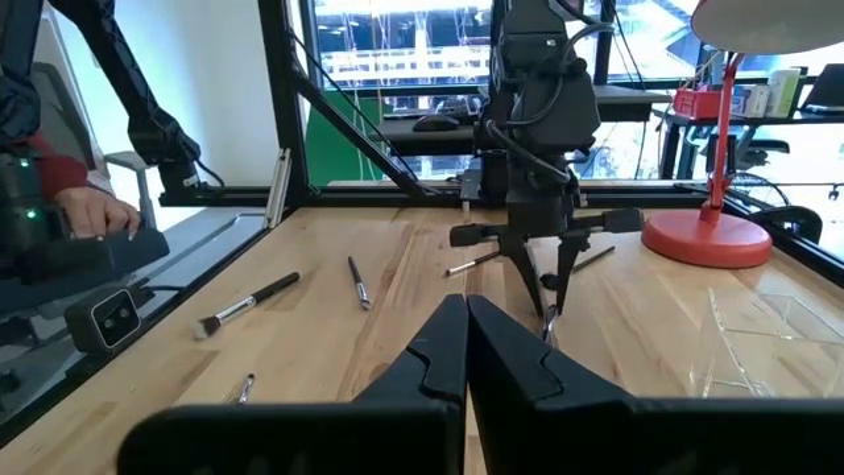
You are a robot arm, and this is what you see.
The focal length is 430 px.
Operator: Trimming one side off the image so that the silver ferrule at (247,302) is cut out, which side goes, the left or right? Answer in JSON.
Robot: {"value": "left"}
Operator: From which side should air be blown at the silver ferrule at (247,302) to move it toward the photo's middle, right or left? Answer in JSON.
Robot: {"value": "left"}
Operator: If this photo were flipped horizontally, would the dark handle at (288,279) appear on the right or left side of the gripper? Answer in JSON.
Robot: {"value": "right"}
Operator: Measuring the dark handle at (288,279)'s sideways offset from the gripper along the camera's left-to-right axis, is it positive or negative? Answer in JSON.
Robot: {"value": "negative"}
